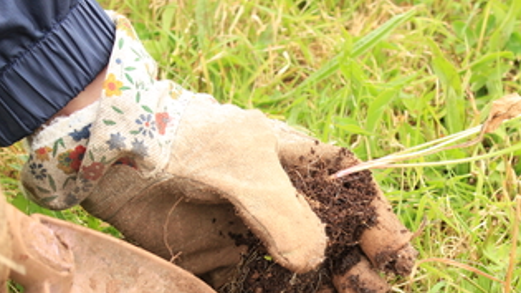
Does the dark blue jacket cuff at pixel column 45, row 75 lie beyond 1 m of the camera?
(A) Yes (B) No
(B) No
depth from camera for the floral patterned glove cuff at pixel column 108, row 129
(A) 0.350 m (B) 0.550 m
(B) 0.550 m
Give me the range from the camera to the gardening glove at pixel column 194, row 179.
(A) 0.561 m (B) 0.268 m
(A) 0.561 m
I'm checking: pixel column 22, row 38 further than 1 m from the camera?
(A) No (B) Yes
(A) No
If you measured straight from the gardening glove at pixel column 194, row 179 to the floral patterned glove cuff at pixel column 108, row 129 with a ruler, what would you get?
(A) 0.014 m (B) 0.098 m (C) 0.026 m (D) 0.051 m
(D) 0.051 m
